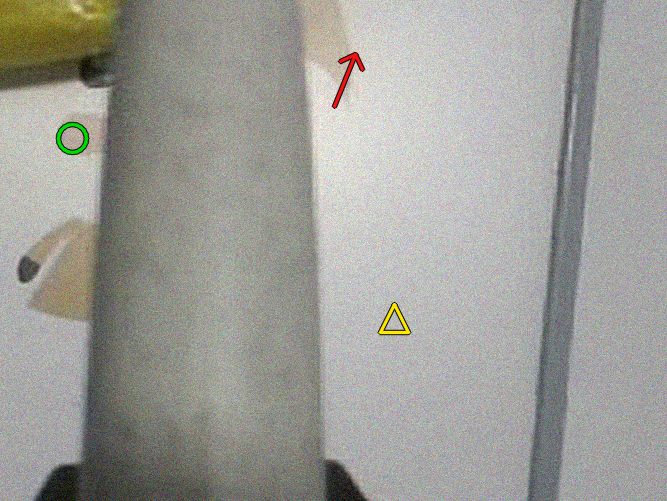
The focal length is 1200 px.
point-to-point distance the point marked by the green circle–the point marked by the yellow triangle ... 9.2 cm
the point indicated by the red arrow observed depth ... 30.5 cm
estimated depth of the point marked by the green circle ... 29.0 cm
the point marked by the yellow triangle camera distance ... 30.3 cm
